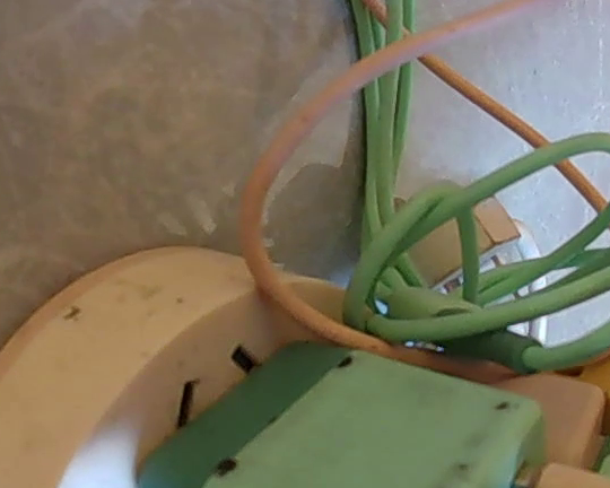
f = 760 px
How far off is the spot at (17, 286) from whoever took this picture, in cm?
11.5cm

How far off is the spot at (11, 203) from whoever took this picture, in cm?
11.1cm

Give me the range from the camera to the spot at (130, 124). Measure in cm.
12.7cm

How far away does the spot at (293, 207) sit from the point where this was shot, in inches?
6.6in

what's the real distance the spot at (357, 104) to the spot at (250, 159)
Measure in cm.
3.9cm

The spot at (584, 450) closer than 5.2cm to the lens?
Nope

